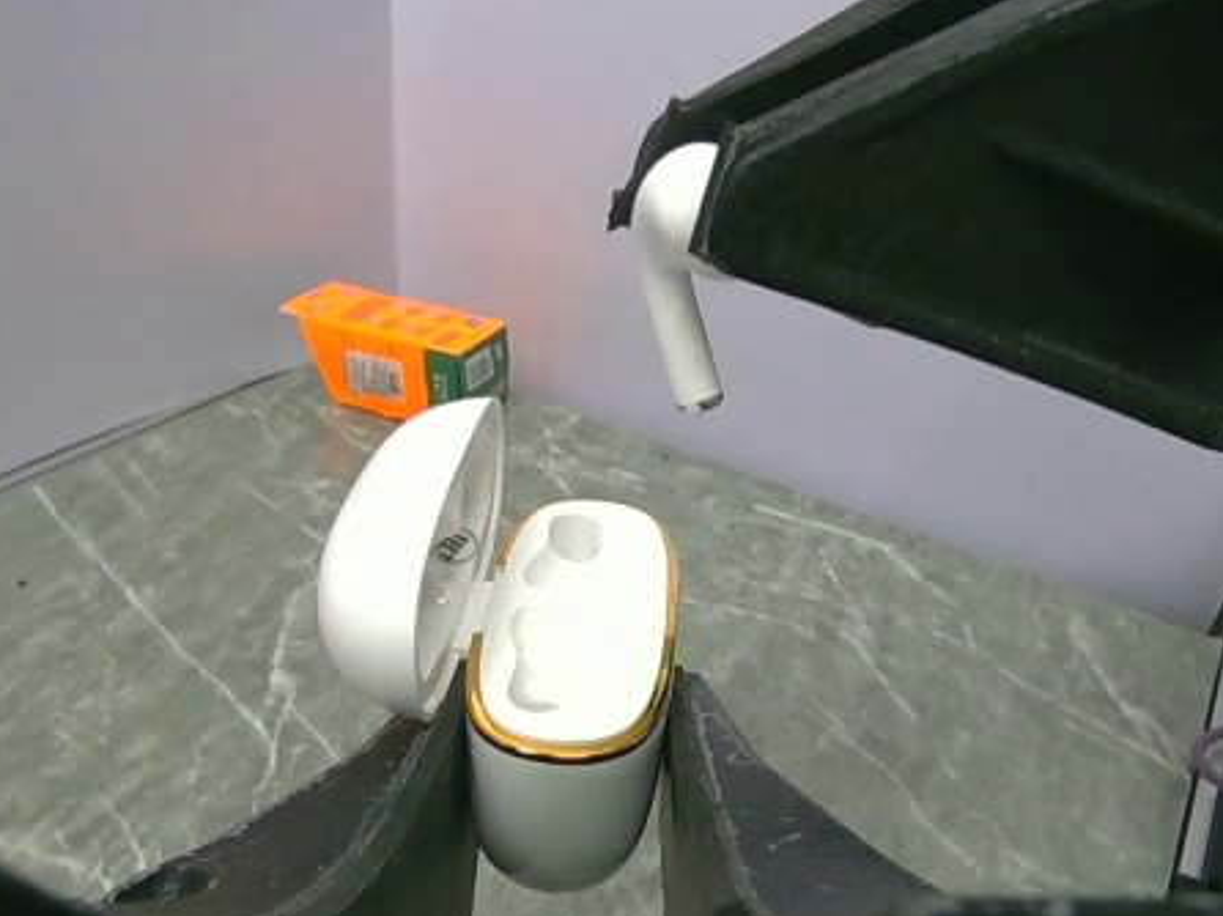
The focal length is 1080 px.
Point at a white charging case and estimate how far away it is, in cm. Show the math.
Position in the image: (560, 634)
Endpoints: (380, 448), (654, 791)
Apparent size = sqrt((654 - 380)**2 + (791 - 448)**2) = 439 px
Physical size ~ 5.1 cm
Depth = focal length * physical size / apparent size = 1080 * 5.1 / 439 = 12.5 cm
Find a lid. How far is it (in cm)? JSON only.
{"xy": [415, 530], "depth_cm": 11.7}
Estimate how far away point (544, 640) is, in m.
0.125
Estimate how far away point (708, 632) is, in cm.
63.5
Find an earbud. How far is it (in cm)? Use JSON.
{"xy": [670, 196], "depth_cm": 12.0}
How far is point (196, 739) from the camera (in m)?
0.528
